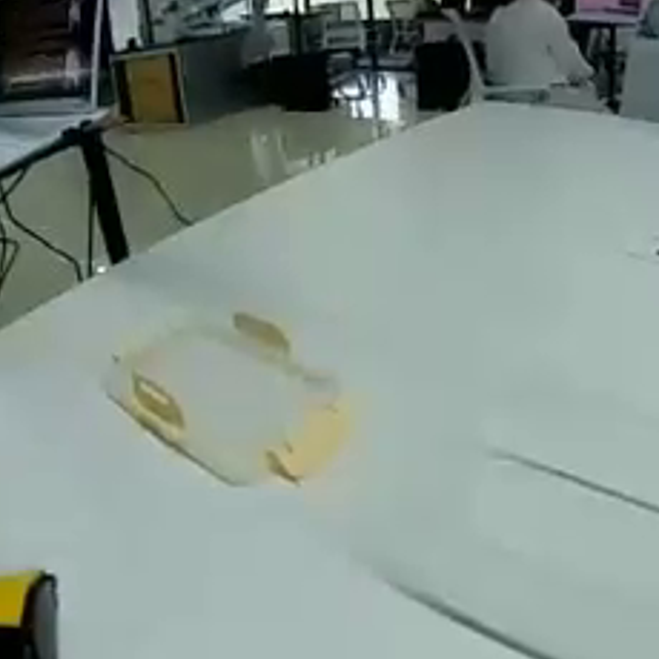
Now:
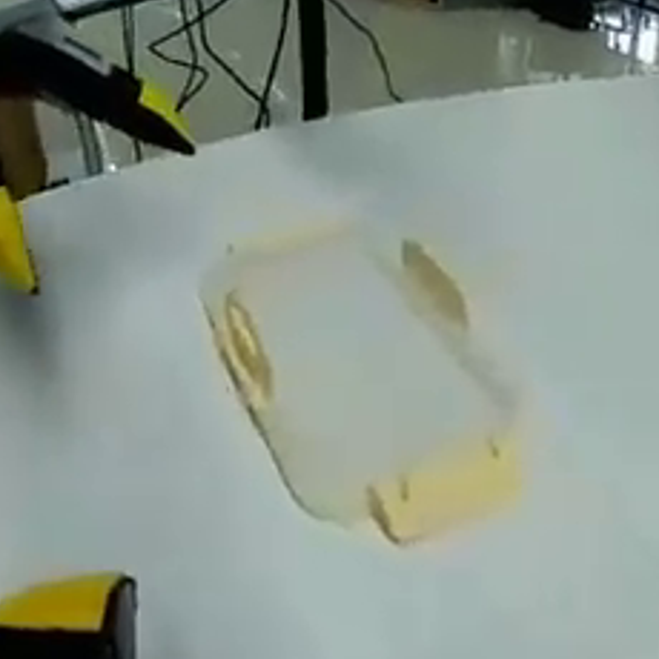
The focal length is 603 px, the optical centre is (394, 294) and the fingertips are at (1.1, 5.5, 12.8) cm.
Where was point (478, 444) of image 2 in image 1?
[321, 409]
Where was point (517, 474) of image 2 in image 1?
[352, 419]
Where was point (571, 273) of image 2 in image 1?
[356, 299]
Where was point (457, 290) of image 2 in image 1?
[278, 330]
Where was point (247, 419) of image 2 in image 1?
[171, 449]
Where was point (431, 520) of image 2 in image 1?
[310, 460]
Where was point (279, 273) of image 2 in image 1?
[156, 360]
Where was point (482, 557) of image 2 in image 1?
[349, 469]
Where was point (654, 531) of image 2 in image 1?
[460, 424]
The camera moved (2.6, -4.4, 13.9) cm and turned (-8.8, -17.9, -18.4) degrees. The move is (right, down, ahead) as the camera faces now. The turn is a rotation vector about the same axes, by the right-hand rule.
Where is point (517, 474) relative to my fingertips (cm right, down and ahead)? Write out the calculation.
Same point in image 1: (352, 419)
Lens distortion: small
With the camera's turn undone = (352, 419) rotated by (8.8, 17.9, 18.4) degrees = (516, 338)
Shift in y = 338 - 474 = -136 px
Pixels from centre = 338 - 294 = 44 px
Depth = (focal length · move down - pixels from centre · move ahead) / shift = (603 · (-4.4) - 44 · 13.9) / (-136) = (-2653.2 - 611.6) / (-136) = -3264.8 / (-136) = 24.0 cm
Right of the camera ≈ 5.1 cm
Down from the camera ≈ 7.5 cm
Offset = (right, down, depth) - fingertips = (5.1, 7.5, 24.0) - (1.1, 5.5, 12.8) = (4.0, 2.0, 11.2) cm
Would the fingertips close on that exact spot? no
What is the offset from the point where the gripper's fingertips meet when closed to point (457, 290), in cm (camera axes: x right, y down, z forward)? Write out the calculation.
Same point in image 1: (278, 330)
Lens distortion: small
With the camera's turn undone = (278, 330) rotated by (8.8, 17.9, 18.4) degrees = (475, 230)
Shift in y = 230 - 290 = -60 px
Pixels from centre = 230 - 294 = -64 px
Depth = (focal length · move down - pixels from centre · move ahead) / shift = (603 · (-4.4) - (-64) · 13.9) / (-60) = (-2653.2 - (-889.6)) / (-60) = -1763.6 / (-60) = 29.4 cm
Right of the camera = (x - centre x) · depth / focal length = (457 - 394) · 29.4 / 603 = 3.1 cm
Down from the camera = (y - centre y) · depth / focal length = (290 - 294) · 29.4 / 603 = -0.2 cm
Offset = (right, down, depth) - fingertips = (3.1, -0.2, 29.4) - (1.1, 5.5, 12.8) = (2.0, -5.7, 16.6) cm
Would the fingertips close on that exact spot? no
